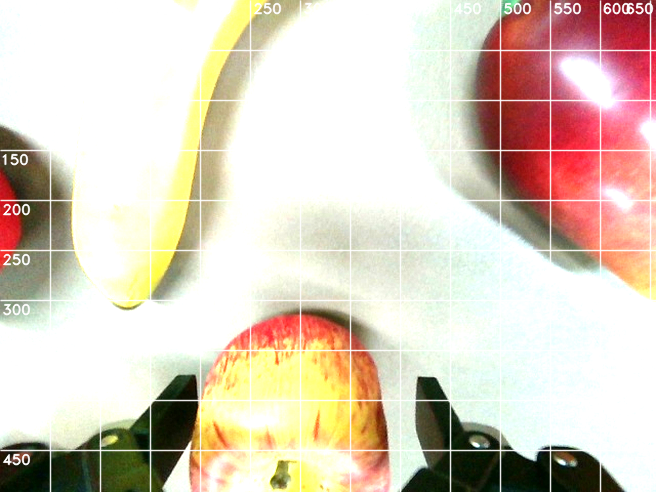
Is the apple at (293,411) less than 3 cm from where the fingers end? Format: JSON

{"estimate": false}

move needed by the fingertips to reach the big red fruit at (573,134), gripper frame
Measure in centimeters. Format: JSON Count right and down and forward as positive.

{"right_cm": 7.7, "down_cm": -9.9, "forward_cm": -4.7}

